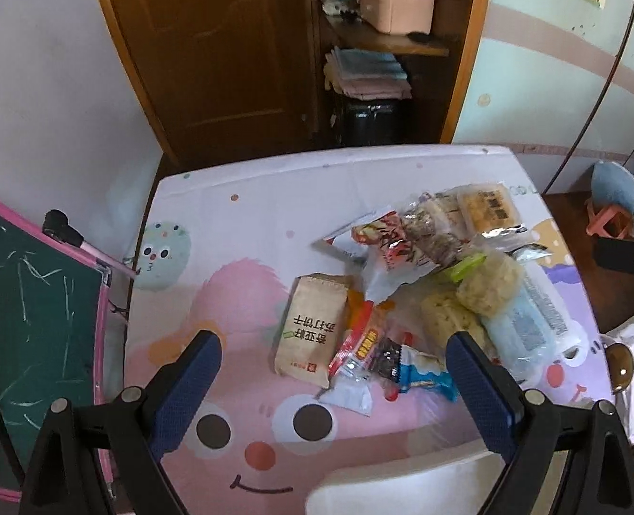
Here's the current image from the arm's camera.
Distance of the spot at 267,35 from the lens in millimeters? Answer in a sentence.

Seen from the camera, the spot at 267,35 lies at a depth of 963 millimeters.

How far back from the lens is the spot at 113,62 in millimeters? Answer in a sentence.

The estimated depth of the spot at 113,62 from the camera is 836 millimeters.

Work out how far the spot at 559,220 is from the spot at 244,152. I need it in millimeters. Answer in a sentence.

The straight-line distance between the spot at 559,220 and the spot at 244,152 is 1743 millimeters.

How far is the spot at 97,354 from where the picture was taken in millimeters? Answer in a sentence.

The z-distance from the camera to the spot at 97,354 is 440 millimeters.

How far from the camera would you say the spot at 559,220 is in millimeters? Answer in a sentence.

The distance between the lens and the spot at 559,220 is 1157 millimeters.

